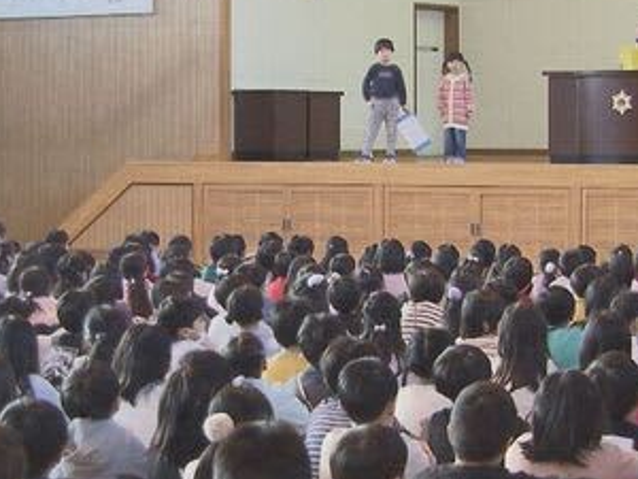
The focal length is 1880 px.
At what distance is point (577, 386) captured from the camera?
14.9 feet

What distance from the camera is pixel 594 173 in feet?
49.4

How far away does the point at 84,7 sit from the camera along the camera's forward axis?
17.7m

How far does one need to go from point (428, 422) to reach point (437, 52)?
1445cm

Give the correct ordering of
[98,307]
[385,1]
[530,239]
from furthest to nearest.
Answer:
[385,1], [530,239], [98,307]

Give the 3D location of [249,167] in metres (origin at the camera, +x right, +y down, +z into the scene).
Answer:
(-0.59, -0.62, 16.18)

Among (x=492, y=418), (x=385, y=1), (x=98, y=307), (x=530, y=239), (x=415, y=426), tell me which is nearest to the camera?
(x=492, y=418)

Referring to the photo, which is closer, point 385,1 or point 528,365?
point 528,365

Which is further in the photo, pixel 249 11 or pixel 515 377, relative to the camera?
pixel 249 11

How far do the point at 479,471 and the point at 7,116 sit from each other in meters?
14.3

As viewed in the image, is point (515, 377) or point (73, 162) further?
point (73, 162)

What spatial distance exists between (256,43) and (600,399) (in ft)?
42.5

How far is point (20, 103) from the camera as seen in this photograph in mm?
18120

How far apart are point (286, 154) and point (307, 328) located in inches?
409

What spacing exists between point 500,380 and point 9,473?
2554 millimetres

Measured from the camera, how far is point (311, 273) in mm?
8764

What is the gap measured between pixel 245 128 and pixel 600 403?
12328 mm

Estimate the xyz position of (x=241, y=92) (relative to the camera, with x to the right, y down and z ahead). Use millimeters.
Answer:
(-693, -1312, 16834)

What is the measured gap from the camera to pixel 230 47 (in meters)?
17.1

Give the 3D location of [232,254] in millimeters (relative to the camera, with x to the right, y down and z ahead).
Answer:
(-484, 83, 10595)

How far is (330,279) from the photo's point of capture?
8.09 meters

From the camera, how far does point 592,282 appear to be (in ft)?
28.0

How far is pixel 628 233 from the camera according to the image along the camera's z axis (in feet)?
49.1
